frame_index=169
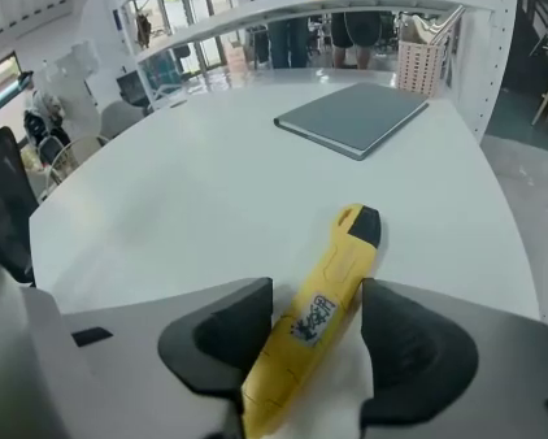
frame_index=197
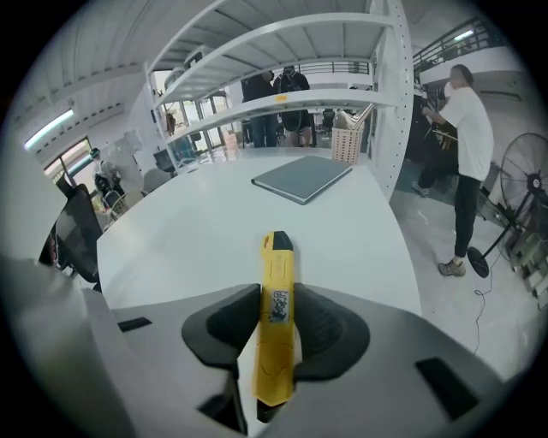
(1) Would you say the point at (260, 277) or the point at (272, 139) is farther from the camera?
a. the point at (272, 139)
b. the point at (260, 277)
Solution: a. the point at (272, 139)
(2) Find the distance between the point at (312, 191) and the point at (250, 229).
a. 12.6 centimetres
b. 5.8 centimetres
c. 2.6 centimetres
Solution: a. 12.6 centimetres
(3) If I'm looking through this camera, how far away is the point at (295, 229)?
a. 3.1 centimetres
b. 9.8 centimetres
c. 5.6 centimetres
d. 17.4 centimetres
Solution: d. 17.4 centimetres
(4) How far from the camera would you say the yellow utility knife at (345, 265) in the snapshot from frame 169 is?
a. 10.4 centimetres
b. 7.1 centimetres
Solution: a. 10.4 centimetres
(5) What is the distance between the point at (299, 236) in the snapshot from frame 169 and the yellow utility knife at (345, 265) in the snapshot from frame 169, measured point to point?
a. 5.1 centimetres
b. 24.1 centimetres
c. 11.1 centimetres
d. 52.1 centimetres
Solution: a. 5.1 centimetres
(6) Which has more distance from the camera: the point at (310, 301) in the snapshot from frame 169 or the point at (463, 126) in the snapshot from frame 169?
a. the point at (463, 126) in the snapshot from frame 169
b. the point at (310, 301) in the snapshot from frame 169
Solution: a. the point at (463, 126) in the snapshot from frame 169
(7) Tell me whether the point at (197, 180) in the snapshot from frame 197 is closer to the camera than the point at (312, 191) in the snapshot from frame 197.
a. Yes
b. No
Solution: b. No
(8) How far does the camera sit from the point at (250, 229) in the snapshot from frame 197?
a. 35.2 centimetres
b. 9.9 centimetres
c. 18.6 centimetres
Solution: c. 18.6 centimetres
